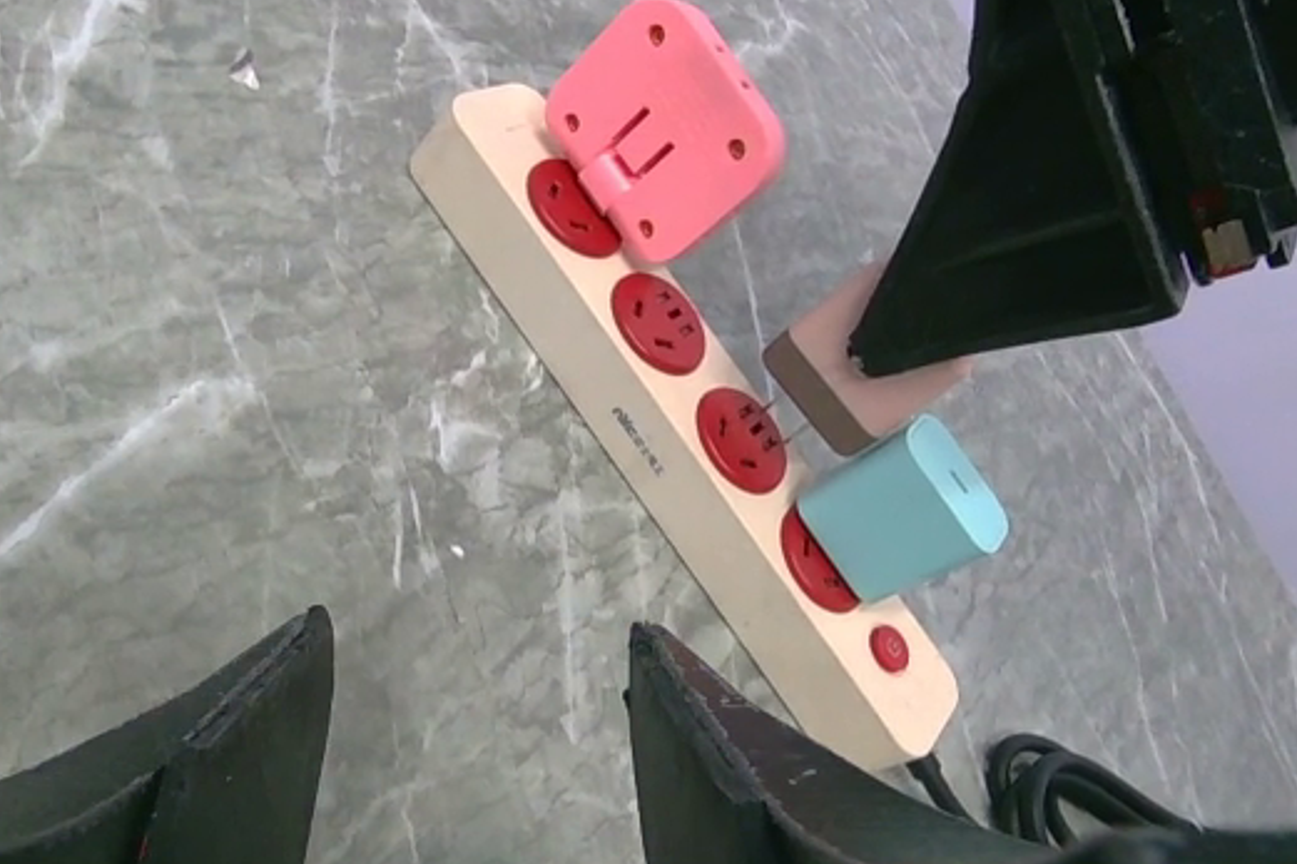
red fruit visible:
No.
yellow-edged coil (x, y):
No yellow-edged coil in this image.
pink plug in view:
Yes.
